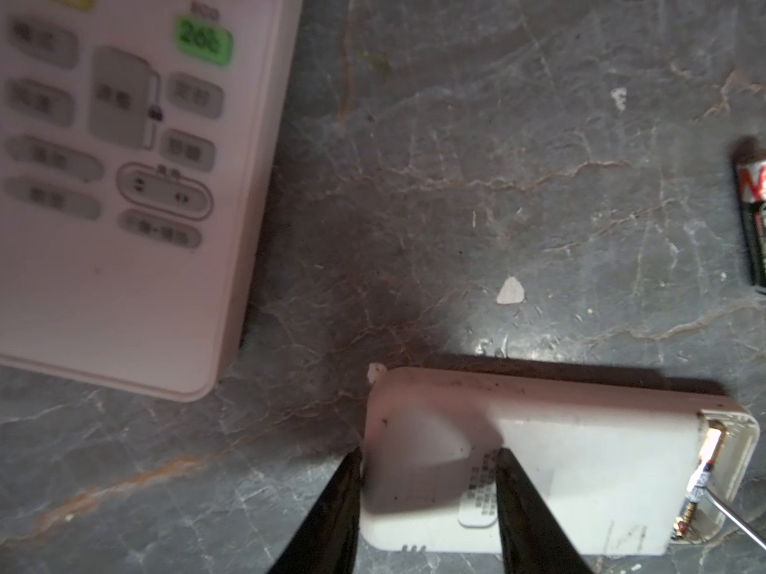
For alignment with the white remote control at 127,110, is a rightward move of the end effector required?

no

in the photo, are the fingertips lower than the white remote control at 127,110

yes

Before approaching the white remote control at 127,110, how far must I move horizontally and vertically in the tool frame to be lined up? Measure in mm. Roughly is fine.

60 mm left / 88 mm up

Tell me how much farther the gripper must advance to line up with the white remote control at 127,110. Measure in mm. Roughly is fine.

roughly 12 mm

